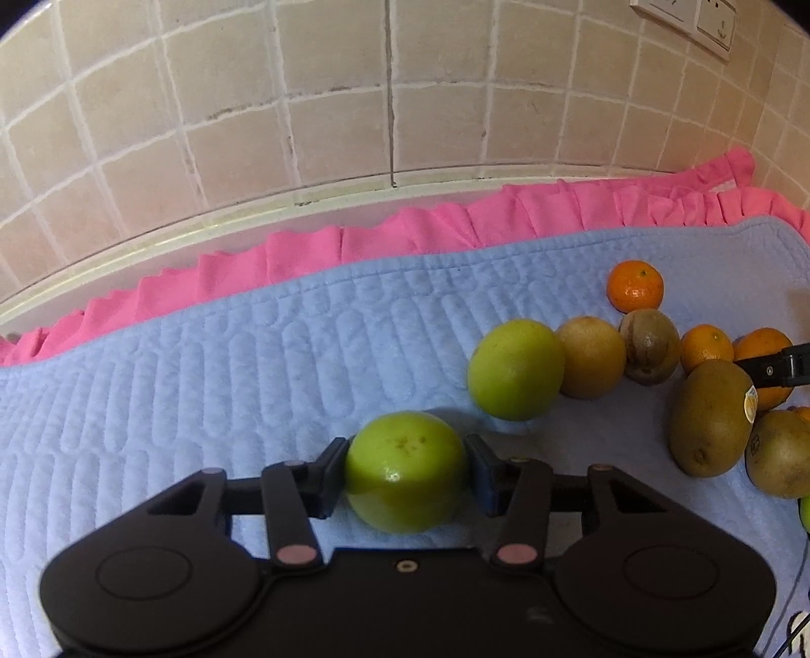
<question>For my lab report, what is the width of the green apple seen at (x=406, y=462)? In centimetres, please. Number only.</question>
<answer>4.2</answer>
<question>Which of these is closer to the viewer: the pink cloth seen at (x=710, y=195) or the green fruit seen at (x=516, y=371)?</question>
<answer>green fruit</answer>
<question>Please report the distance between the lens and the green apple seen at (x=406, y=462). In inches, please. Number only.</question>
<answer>4.7</answer>
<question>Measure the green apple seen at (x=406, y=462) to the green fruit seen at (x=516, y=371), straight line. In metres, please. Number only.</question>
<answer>0.065</answer>
